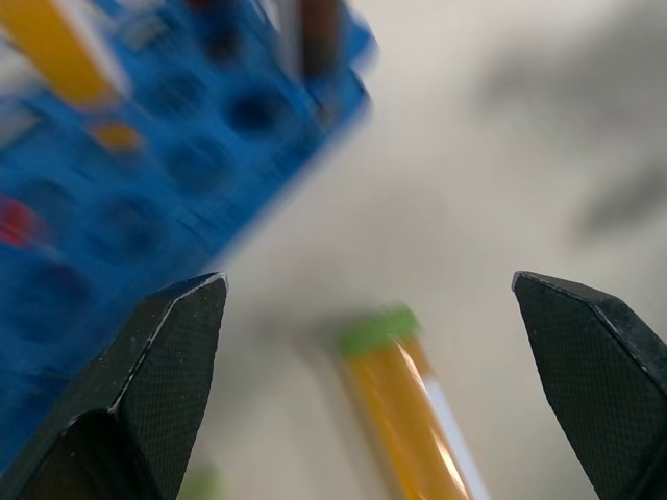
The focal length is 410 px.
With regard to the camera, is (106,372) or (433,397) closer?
(106,372)

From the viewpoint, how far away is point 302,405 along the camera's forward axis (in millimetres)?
169

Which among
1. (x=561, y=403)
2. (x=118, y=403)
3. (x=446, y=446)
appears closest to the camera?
(x=118, y=403)

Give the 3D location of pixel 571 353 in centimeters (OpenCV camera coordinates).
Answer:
(4.5, 2.0, 7.8)

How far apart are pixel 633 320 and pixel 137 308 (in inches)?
3.41

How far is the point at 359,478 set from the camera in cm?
16.5

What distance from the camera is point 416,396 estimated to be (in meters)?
0.160

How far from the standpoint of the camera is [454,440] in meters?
0.159

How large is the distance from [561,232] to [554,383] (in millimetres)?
135

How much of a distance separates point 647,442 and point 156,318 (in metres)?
0.079

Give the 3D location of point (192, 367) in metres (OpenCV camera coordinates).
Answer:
(-0.027, 0.022, 0.078)

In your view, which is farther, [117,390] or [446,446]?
[446,446]

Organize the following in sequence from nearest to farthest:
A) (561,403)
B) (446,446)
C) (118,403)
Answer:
1. (118,403)
2. (561,403)
3. (446,446)

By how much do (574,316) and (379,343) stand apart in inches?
3.77

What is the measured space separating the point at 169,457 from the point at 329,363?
109 mm

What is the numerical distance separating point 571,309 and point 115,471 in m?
0.082

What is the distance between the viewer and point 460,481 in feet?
0.505

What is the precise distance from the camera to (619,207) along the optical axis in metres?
0.205

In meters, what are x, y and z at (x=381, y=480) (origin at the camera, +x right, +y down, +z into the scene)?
(0.019, 0.093, 0.164)

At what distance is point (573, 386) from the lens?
77 mm

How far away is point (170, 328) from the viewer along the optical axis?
0.069 meters

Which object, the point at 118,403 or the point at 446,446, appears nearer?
the point at 118,403

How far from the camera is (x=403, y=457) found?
160 millimetres
